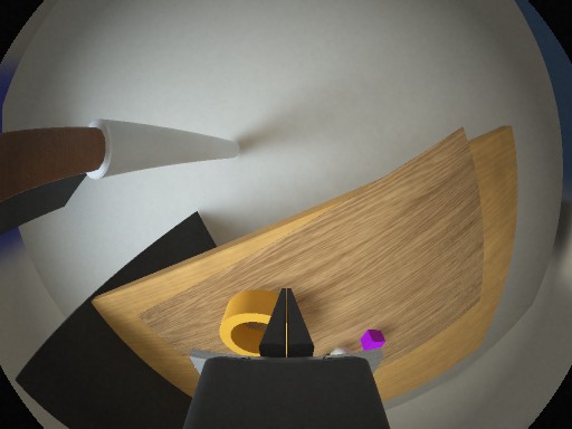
- So how far away from us is the cube at pixel (372, 340) in this picture? Reply in plain English.
- The depth is 27.2 cm.
- Estimate the distance between the camera and the bulb at pixel (339, 350). Reply in plain English.
- Maybe 29.1 cm.
- Depth of the spot at pixel (359, 111) from the viewer? Reply in plain English.
- The depth is 91.0 cm.
- How much depth separates the spot at pixel (107, 162) from the spot at pixel (446, 211)? Reply in plain English.
- The spot at pixel (446, 211) sits 4.2 cm further back.
- what depth is the spot at pixel (398, 135) at
Reply in plain English.
- It's about 94.1 cm away.
- What depth would a depth sensor at the camera report for the spot at pixel (474, 156)? Reply in plain English.
- 21.0 cm from the camera.
- Is the spot at pixel (384, 282) more than 60 cm from where the picture was taken? Yes or no?
- No
- Along the viewing direction, how far away is the spot at pixel (306, 56)? Reply in plain English.
- Somewhere near 82.2 cm.
